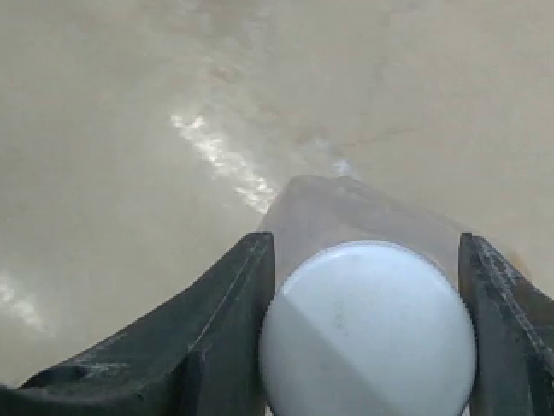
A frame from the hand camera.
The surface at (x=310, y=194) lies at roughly 422mm from the camera.
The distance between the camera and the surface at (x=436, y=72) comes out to 436mm.
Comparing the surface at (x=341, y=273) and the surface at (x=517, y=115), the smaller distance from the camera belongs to the surface at (x=341, y=273).
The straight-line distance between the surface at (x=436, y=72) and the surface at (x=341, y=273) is 342mm.
